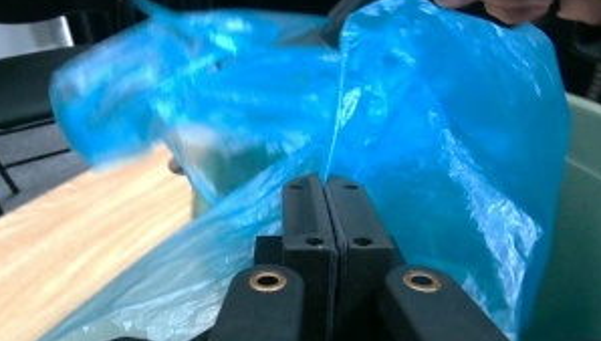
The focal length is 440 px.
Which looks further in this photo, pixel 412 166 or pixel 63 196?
pixel 63 196

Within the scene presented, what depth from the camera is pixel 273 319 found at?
0.203 feet

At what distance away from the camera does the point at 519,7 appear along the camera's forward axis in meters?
0.28

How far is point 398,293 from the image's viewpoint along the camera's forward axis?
0.07 metres

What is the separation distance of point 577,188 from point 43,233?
0.45 m

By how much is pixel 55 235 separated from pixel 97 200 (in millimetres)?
60

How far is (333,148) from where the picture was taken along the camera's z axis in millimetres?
153

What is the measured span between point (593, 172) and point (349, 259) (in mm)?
218

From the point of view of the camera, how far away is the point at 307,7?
1392 millimetres

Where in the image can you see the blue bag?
(184,77)

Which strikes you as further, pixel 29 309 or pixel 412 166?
pixel 29 309

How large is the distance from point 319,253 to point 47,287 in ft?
1.24

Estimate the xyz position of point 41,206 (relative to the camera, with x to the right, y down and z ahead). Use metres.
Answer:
(-0.279, 0.039, 0.455)

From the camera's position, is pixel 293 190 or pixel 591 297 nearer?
pixel 293 190

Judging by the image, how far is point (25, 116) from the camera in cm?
98.1

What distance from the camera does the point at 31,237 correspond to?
1.368ft

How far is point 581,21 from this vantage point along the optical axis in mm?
285

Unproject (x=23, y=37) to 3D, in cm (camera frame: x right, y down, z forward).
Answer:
(-102.4, -49.0, 158.8)
